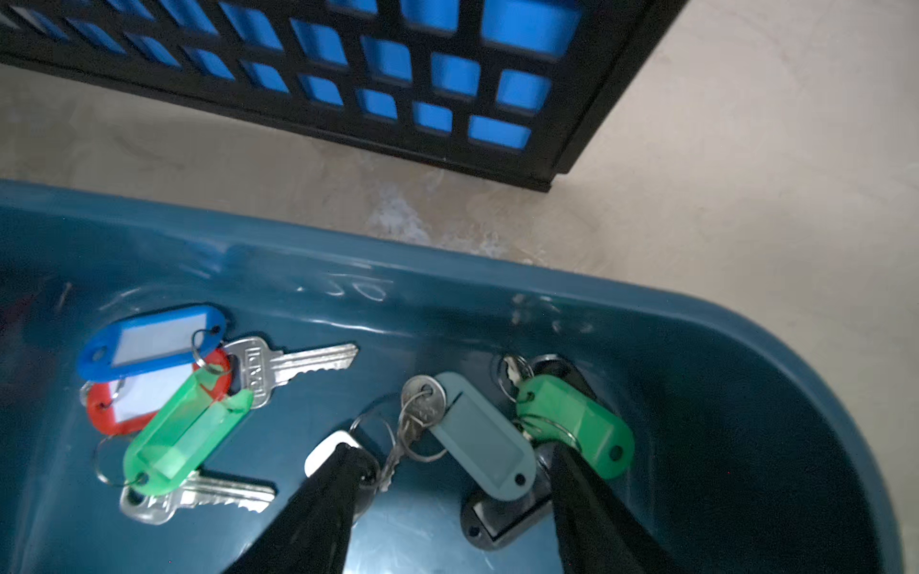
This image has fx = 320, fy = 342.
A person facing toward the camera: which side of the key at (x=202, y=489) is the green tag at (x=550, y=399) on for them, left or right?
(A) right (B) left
B
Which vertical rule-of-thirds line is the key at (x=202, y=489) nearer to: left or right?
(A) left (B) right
A
